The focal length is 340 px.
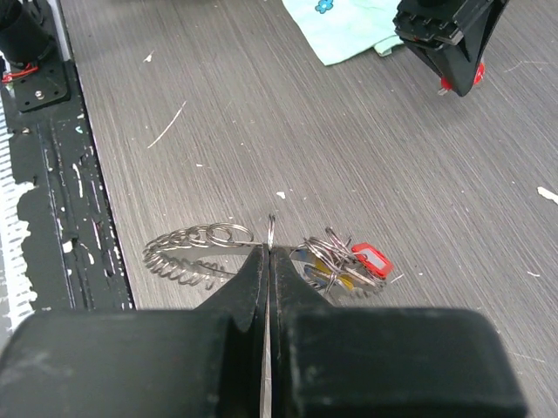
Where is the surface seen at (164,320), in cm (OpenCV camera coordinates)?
(-1.1, 1.1, 3.4)

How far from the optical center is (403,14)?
1.007 ft

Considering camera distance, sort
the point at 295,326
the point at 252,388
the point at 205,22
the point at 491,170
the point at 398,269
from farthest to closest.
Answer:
the point at 205,22
the point at 491,170
the point at 398,269
the point at 252,388
the point at 295,326

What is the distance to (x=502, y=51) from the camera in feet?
1.438

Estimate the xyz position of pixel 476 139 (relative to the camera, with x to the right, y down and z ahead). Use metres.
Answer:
(0.238, -0.086, 0.400)

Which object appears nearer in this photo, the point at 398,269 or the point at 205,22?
the point at 398,269

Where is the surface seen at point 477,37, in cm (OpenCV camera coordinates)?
(18.0, -15.5, 30.0)

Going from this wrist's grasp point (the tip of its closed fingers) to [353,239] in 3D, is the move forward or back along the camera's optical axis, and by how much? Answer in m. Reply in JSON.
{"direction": "forward", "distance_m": 0.220}

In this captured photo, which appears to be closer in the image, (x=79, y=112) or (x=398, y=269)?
(x=398, y=269)

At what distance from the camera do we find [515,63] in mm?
431

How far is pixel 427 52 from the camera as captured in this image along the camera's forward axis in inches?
11.79

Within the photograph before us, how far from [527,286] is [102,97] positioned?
551mm

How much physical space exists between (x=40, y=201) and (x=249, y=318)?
1.429ft

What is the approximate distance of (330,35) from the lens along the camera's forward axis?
0.461 m

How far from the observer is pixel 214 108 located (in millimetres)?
438

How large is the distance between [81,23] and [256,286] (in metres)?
0.584

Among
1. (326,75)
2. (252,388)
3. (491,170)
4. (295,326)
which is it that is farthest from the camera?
(326,75)

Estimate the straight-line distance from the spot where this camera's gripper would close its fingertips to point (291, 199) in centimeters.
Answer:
24.3

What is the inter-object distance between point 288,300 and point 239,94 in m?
0.401

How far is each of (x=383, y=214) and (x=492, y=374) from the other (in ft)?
1.183

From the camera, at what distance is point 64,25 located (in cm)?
50.8

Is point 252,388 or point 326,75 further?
point 326,75

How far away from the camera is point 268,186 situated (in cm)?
39.7

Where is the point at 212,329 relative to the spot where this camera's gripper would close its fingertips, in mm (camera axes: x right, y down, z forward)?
(-5, -5, -112)

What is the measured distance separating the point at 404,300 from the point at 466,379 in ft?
1.126

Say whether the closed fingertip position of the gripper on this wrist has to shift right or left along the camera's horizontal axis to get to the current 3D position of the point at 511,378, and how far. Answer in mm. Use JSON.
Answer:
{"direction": "right", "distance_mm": 24}

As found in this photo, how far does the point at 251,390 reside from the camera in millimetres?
67
